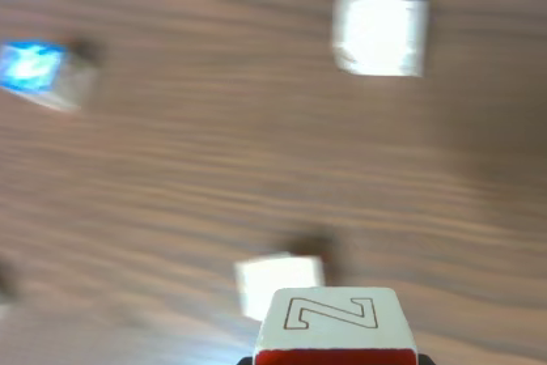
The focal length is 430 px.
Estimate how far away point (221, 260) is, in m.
0.26
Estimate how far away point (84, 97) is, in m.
0.28
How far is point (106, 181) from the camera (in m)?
0.27
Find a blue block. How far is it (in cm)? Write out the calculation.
Pixel: (28, 60)
Opposite edges: (19, 91), (36, 40)
Apparent size = √((36 − 19)² + (91 − 40)²) = 54 px
Real size ≈ 3.2 cm
Depth = focal length × real size / apparent size = 430 × 3.2 / 54 = 25.5 cm
